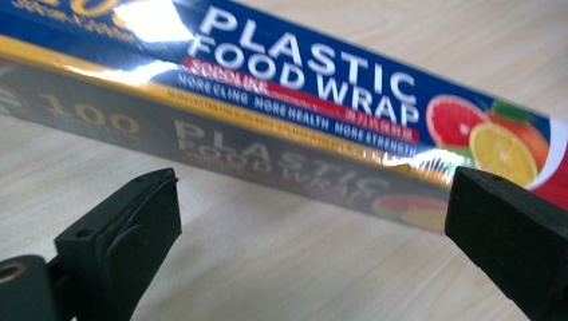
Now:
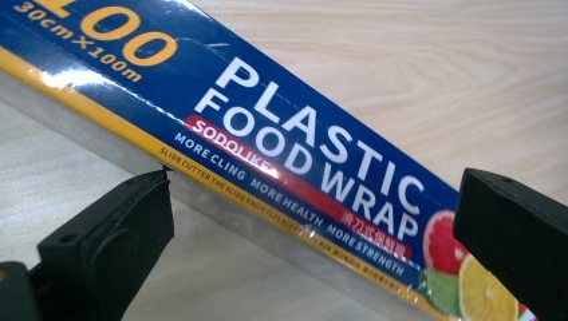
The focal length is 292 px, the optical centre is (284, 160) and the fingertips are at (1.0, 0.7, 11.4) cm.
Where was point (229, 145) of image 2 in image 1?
[227, 75]
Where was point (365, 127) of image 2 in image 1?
[344, 43]
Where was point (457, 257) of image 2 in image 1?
[463, 132]
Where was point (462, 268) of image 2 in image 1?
[471, 139]
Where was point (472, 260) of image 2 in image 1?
[479, 130]
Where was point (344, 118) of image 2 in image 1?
[324, 36]
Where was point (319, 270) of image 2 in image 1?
[344, 189]
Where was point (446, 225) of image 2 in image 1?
[445, 107]
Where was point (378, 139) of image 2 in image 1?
[360, 48]
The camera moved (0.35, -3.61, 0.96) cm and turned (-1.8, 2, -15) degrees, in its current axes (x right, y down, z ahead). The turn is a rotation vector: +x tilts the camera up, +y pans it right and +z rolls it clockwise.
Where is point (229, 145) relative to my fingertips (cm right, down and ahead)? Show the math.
Match in image 1: (227, 75)
Lens distortion: small
Without the rotation = (227, 75) rotated by (1.8, -2, 15) degrees = (241, 51)
Shift in y = 51 - 145 = -94 px
Pixels from centre = 51 - 160 = -109 px
Depth = (focal length · move down - pixels from centre · move ahead) / shift = (292 · (-3.61) - (-109) · 0.96) / (-94) = (-1054.12 - (-104.64)) / (-94) = -949.48 / (-94) = 10.1 cm
Right of the camera = (x - centre x) · depth / focal length = (229 - 284) · 10.1 / 292 = -1.9 cm
Down from the camera = (y - centre y) · depth / focal length = (145 - 160) · 10.1 / 292 = -0.5 cm
Offset = (right, down, depth) - fingertips = (-1.9, -0.5, 10.1) - (1.0, 0.7, 11.4) = (-2.9, -1.2, -1.3) cm
Between the fingers? maybe
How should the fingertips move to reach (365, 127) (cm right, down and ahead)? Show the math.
Match in image 1: (344, 43)
Lens distortion: small
Without the rotation = (344, 43) rotated by (1.8, -2, 15) degrees = (364, 52)
Shift in y = 52 - 127 = -75 px
Pixels from centre = 52 - 160 = -108 px
Depth = (focal length · move down - pixels from centre · move ahead) / shift = (292 · (-3.61) - (-108) · 0.96) / (-75) = (-1054.12 - (-103.68)) / (-75) = -950.44 / (-75) = 12.7 cm
Right of the camera = (x - centre x) · depth / focal length = (365 - 284) · 12.7 / 292 = 3.5 cm
Down from the camera = (y - centre y) · depth / focal length = (127 - 160) · 12.7 / 292 = -1.4 cm
Offset = (right, down, depth) - fingertips = (3.5, -1.4, 12.7) - (1.0, 0.7, 11.4) = (2.5, -2.1, 1.3) cm
Between the fingers? no
